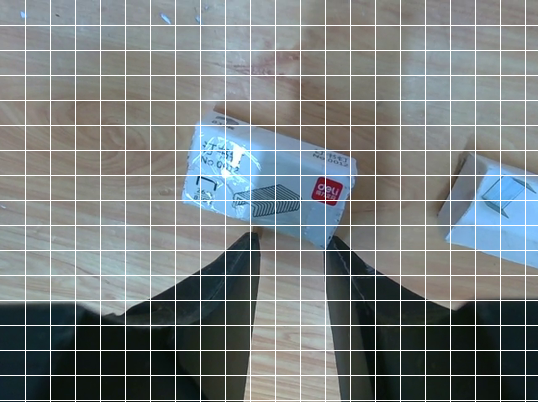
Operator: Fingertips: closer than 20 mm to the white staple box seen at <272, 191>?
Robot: no
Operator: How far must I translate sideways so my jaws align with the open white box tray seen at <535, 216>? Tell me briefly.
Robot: 94 mm to the right.
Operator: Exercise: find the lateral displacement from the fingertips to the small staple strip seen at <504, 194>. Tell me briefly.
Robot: Just about 81 mm to the right.
